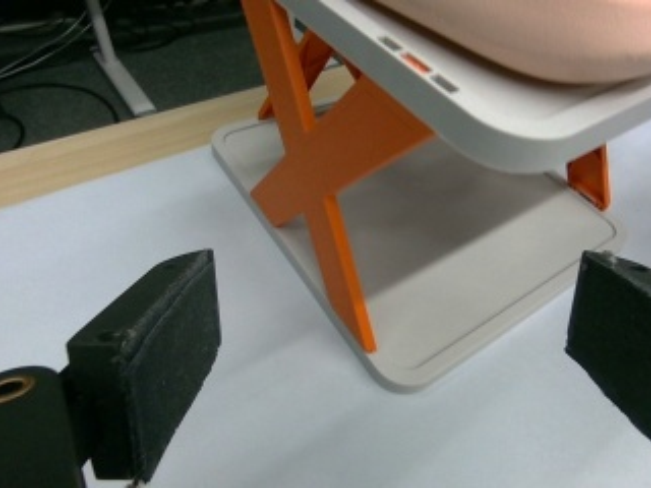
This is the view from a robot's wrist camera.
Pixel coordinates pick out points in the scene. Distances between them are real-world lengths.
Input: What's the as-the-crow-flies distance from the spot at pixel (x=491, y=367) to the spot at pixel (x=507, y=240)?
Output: ~101 mm
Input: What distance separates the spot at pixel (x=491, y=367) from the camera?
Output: ~259 mm
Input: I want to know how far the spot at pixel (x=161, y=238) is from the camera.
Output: ~306 mm
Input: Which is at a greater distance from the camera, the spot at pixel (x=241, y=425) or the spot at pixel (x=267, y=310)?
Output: the spot at pixel (x=267, y=310)
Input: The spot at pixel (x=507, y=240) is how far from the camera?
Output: ~316 mm
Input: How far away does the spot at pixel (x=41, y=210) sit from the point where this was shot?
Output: ~317 mm
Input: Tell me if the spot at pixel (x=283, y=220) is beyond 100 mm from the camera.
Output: yes
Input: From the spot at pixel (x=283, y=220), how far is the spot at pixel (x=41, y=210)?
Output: ~173 mm
